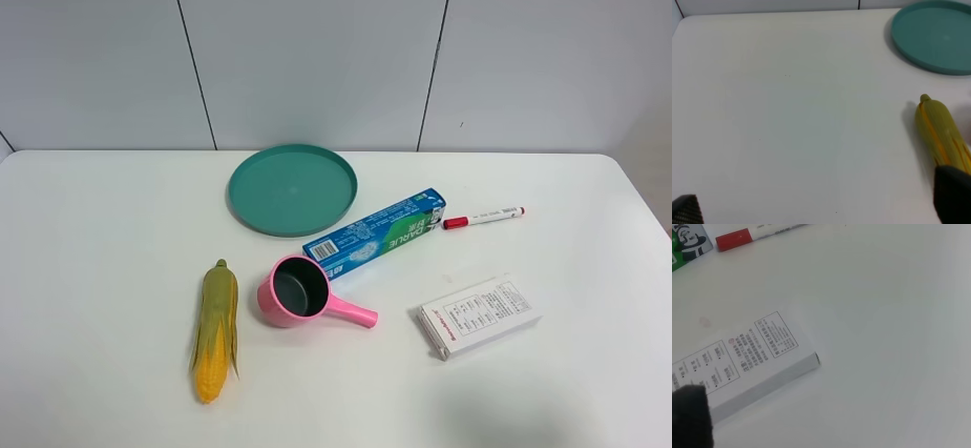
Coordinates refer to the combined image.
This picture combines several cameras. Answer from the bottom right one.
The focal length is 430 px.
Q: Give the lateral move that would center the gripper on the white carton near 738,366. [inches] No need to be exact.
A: Left: 5 in
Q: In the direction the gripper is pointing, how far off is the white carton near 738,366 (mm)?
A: 246 mm
